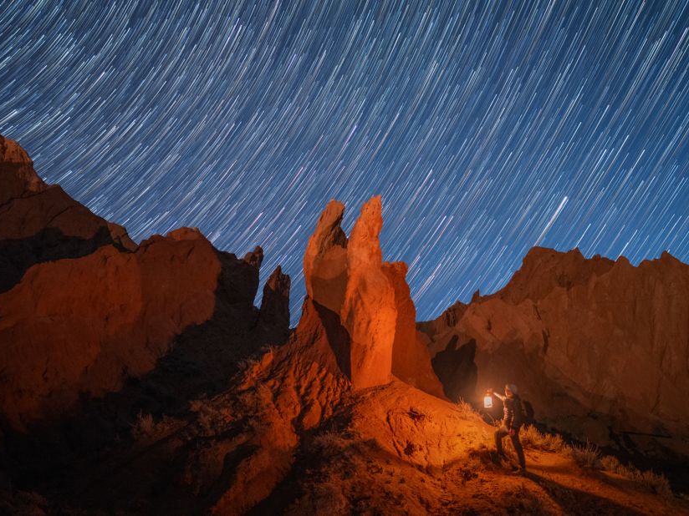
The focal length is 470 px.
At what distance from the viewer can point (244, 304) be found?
36.8m

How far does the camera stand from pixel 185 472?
34.9 feet

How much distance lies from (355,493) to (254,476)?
2.28m

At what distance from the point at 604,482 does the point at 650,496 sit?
3.17ft

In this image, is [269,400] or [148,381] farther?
[148,381]

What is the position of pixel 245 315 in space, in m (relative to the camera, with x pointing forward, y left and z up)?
(35.05, 7.47, -4.32)

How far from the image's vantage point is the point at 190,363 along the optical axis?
2630 centimetres

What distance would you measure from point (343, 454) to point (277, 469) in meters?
1.55

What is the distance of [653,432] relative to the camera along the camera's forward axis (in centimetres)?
2840

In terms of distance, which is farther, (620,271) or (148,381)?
(620,271)

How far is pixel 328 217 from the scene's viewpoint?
1835cm

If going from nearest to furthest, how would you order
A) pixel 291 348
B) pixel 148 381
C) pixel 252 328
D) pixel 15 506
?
pixel 15 506
pixel 291 348
pixel 148 381
pixel 252 328

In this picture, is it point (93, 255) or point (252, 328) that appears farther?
point (252, 328)

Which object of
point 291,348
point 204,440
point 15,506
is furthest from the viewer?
point 291,348

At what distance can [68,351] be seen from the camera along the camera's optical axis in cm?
2025

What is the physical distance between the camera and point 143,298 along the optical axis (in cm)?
2817

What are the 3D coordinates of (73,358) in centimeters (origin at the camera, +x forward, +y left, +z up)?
(2032, 1184, -440)

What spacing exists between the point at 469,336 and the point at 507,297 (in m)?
10.6

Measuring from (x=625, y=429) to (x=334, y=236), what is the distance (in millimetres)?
24246

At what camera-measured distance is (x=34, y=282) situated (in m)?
20.2

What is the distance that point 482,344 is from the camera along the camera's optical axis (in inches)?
1389

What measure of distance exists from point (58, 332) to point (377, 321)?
14.4 meters

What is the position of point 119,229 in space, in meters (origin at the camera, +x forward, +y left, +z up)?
(44.43, 21.43, 2.74)
